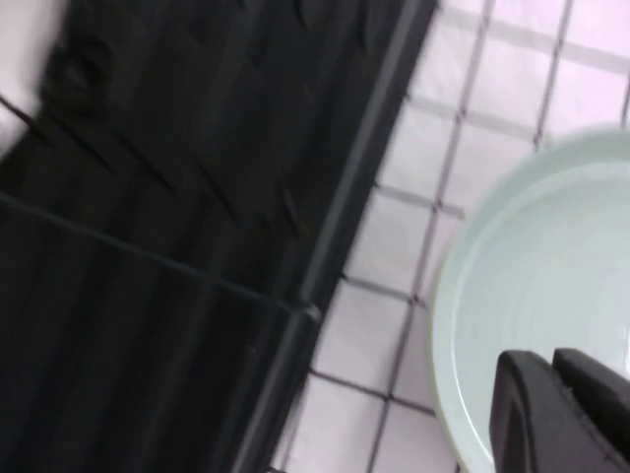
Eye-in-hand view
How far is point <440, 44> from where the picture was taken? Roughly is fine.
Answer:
Close to 0.34 metres.
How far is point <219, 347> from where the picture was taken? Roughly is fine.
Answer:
Close to 0.29 metres.
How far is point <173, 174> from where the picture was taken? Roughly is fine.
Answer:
Close to 0.31 metres.
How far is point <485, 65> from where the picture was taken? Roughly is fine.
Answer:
Close to 0.33 metres.
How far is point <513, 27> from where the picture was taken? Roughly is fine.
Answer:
Close to 0.34 metres.
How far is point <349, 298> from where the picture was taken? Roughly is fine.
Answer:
Close to 0.30 metres.
